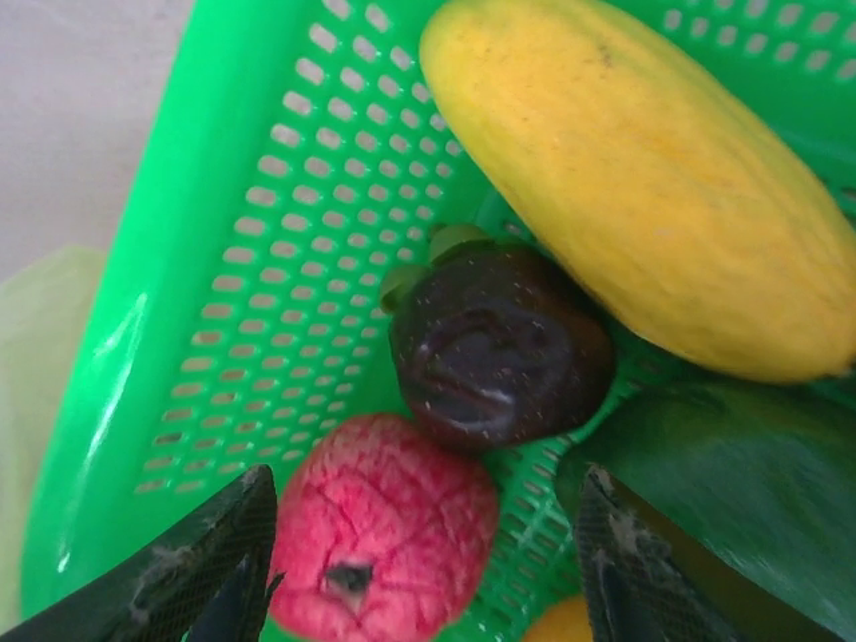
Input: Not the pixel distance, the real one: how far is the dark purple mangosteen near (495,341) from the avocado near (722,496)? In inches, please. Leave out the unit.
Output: 2.2
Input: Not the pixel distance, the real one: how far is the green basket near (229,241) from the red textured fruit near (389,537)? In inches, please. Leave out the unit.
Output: 3.2
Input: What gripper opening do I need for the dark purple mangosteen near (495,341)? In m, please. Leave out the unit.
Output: 0.053
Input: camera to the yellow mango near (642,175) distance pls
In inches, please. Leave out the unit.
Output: 4.3
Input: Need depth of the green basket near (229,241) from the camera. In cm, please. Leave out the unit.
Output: 11.9
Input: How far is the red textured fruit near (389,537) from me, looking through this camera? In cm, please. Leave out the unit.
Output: 13.1
